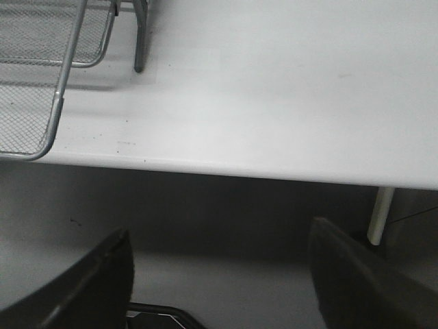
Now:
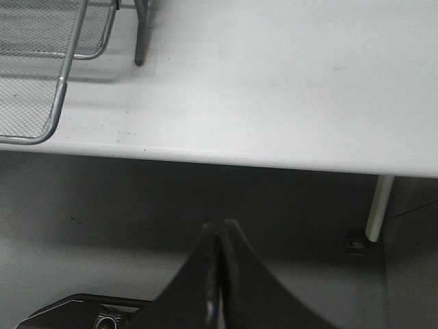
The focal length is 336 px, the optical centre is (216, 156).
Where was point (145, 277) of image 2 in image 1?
[145, 280]
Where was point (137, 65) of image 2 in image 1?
[137, 72]
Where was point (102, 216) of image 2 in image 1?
[103, 217]
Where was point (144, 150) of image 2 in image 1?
[144, 161]
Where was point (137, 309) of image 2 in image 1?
[139, 313]
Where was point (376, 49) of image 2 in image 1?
[384, 55]
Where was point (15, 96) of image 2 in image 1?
[11, 105]
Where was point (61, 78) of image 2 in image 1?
[57, 92]
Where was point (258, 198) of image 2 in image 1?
[259, 199]
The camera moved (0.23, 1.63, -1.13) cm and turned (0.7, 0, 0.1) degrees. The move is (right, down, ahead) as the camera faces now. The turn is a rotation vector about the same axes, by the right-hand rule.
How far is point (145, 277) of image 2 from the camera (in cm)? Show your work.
Same point in image 1: (145, 280)
Lens distortion: small
With the camera's turn undone = (145, 280) rotated by (-0.7, 0, -0.1) degrees = (145, 285)
Disparity in y = 285 - 277 = 8 px, too small to triangulate
Estimated depth: about 104.9 cm
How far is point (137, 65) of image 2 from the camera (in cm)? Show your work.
Same point in image 1: (137, 72)
Lens distortion: small
With the camera's turn undone = (137, 72) rotated by (-0.7, 0, -0.1) degrees = (137, 76)
Disparity in y = 76 - 65 = 11 px
Pixels from centre = 76 - 156 = -80 px
Depth = (focal length * move down - pixels from centre * move ahead) / disparity = (336 * 1.63 - (-80) * (-1.13)) / 11 = (547.68 - 90.4) / 11 = 457.28 / 11 = 41.6 cm
